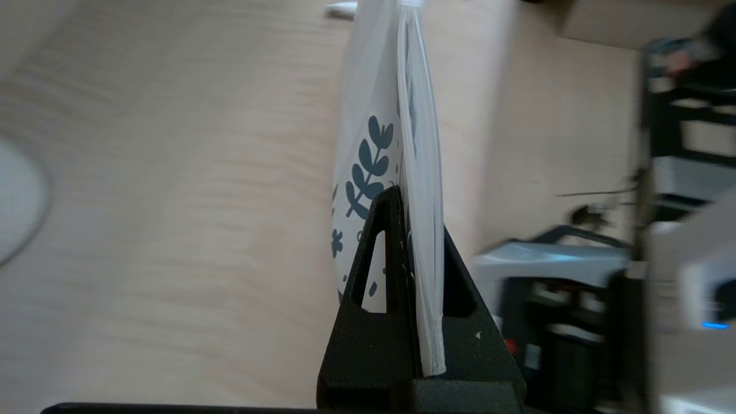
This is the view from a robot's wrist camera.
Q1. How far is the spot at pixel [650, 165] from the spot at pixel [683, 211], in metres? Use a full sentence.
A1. Measured in 3D, the distance from the spot at pixel [650, 165] to the spot at pixel [683, 211] is 0.068 metres.

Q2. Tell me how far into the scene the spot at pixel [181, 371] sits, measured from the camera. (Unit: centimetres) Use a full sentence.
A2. The spot at pixel [181, 371] sits 18.3 centimetres from the camera.

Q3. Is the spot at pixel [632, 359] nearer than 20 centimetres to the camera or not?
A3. no

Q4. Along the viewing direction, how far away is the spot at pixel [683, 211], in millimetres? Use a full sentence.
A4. In this image, the depth of the spot at pixel [683, 211] is roughly 399 millimetres.

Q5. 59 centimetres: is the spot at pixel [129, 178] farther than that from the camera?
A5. no

